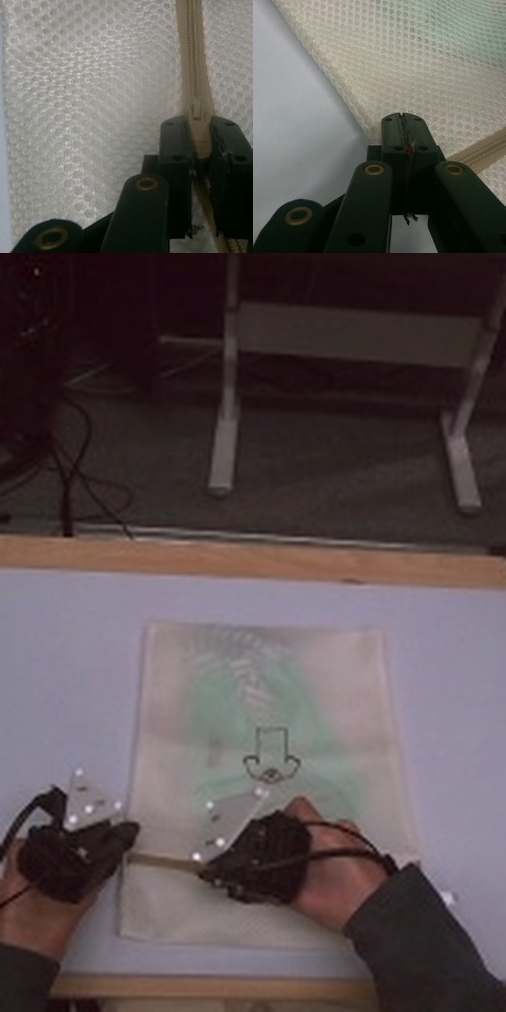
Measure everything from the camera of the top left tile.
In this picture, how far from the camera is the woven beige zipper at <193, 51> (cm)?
Roughly 11.3 cm.
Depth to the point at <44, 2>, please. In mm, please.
Looks like 125 mm.
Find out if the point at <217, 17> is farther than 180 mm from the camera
no
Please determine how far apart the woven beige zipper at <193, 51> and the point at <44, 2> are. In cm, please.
About 6.7 cm, straight-line.
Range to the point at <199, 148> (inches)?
Roughly 3.5 in.
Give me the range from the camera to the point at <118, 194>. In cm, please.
It's 10.6 cm away.
